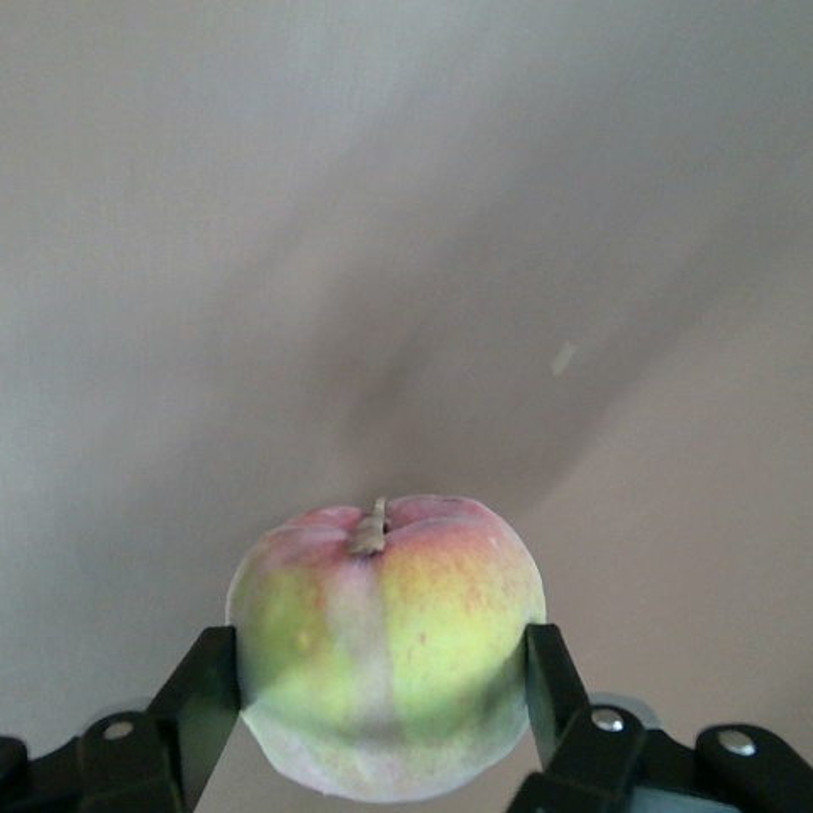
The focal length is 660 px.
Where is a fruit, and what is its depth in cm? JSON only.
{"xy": [380, 622], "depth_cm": 13.3}
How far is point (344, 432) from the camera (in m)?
0.229
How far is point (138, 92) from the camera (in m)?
0.187
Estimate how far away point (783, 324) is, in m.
0.244
